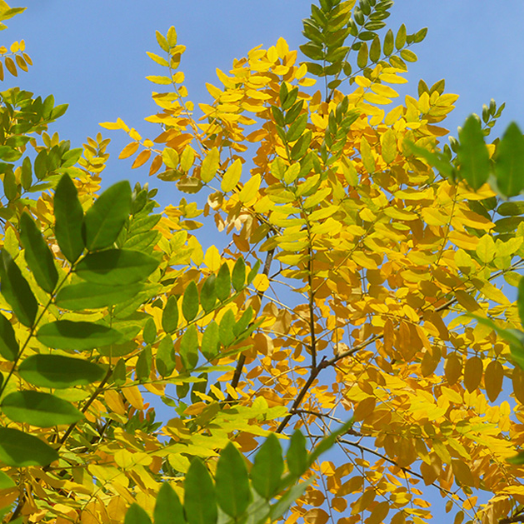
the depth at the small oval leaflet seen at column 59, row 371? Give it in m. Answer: 0.381
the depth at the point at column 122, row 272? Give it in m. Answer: 0.364
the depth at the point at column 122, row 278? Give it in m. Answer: 0.364
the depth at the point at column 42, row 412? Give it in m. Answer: 0.383
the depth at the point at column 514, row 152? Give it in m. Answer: 0.342
